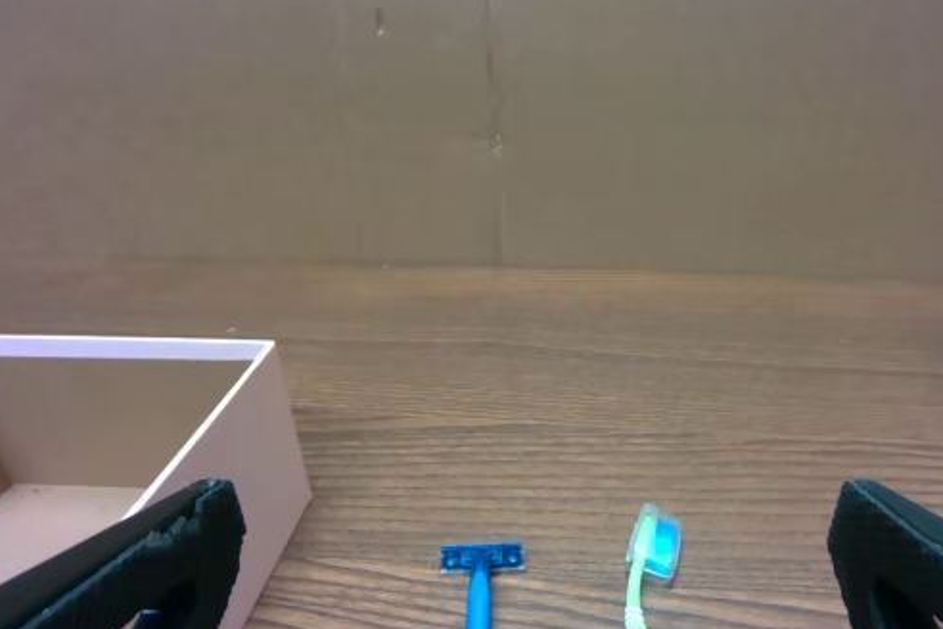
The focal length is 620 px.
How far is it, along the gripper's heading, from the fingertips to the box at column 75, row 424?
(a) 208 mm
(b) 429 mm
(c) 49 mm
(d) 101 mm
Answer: a
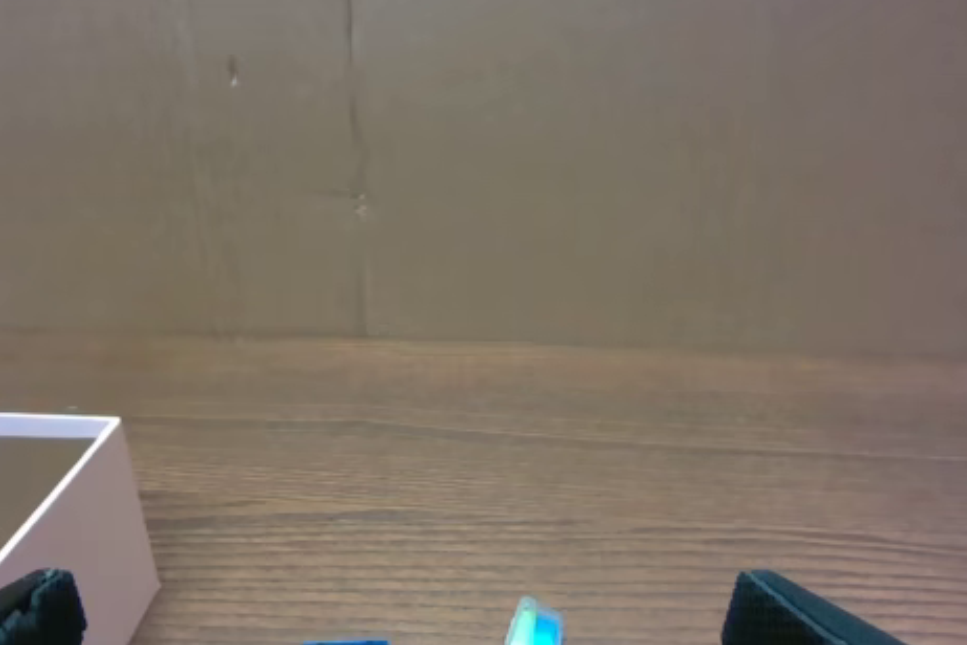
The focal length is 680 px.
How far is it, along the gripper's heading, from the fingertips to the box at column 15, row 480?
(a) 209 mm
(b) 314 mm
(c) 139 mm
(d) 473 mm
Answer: a
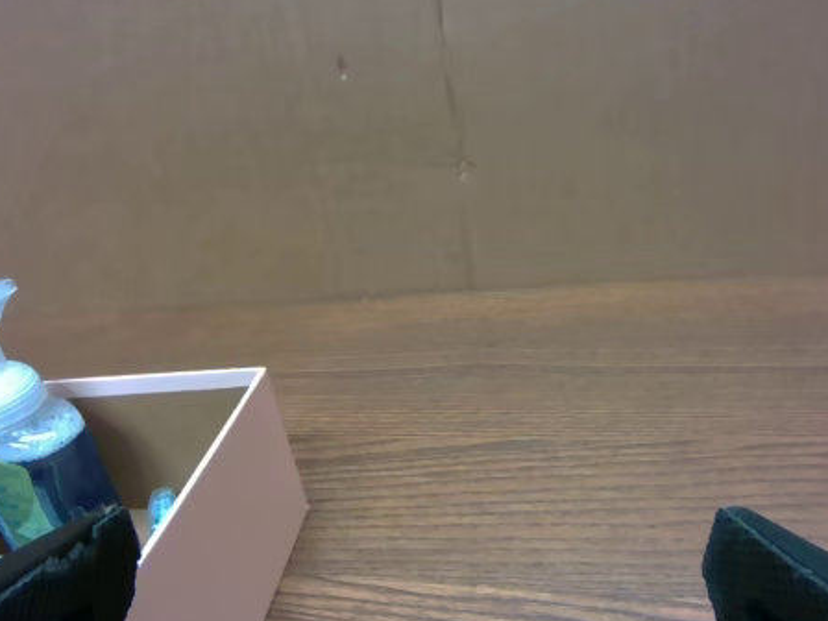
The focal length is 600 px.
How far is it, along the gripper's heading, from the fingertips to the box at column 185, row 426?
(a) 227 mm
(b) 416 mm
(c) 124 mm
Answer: a
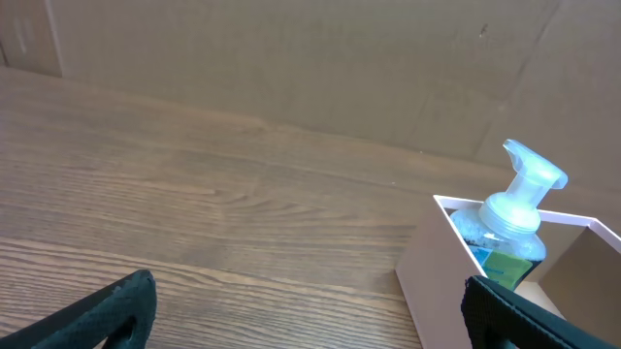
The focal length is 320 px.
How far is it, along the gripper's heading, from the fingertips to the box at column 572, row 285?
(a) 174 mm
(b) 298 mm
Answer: a
